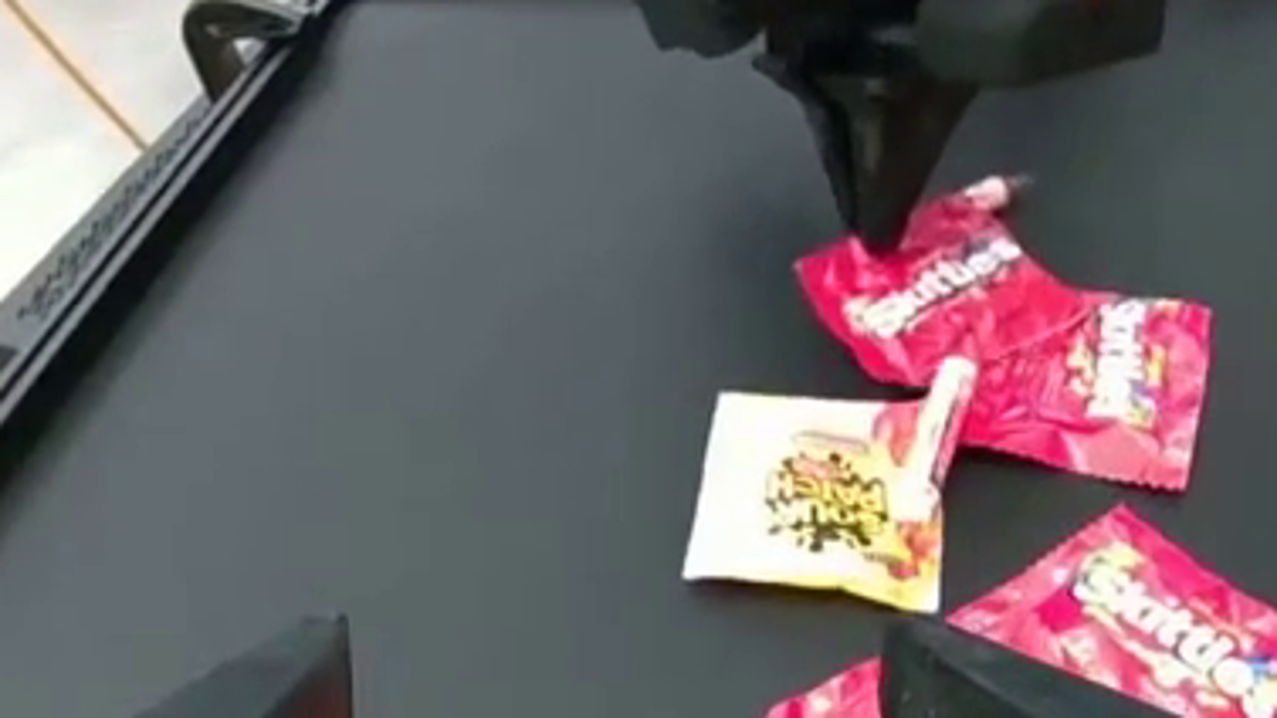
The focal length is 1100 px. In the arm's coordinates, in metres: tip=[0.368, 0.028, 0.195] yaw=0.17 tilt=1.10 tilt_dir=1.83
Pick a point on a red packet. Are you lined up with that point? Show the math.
Red packet: at (1116, 611)
Spot straight below the gripper: below the picture
Gap right in the picture ≈ 0.125 m
Gap up in the picture ≈ 0.121 m
Picture right, in the arm's axes = (cos(yaw), sin(yaw)) = (cos(0.17), sin(0.17)) = (0.986, 0.169)
Picture up, in the arm's axes = (-sin(yaw), cos(yaw)) = (-0.169, 0.986)
Move = gap right * picture right + gap up * picture up = 0.125 * (0.986, 0.169) + 0.121 * (-0.169, 0.986) = (0.103, 0.140) m
Target = tip + move = (0.368, 0.028) + (0.103, 0.140) = (0.471, 0.168) m
Distance to move = sqrt(0.103^2 + 0.140^2) = 0.174 m
Lined up (within 0.02 m)? 0.174 >= 0.02, so no
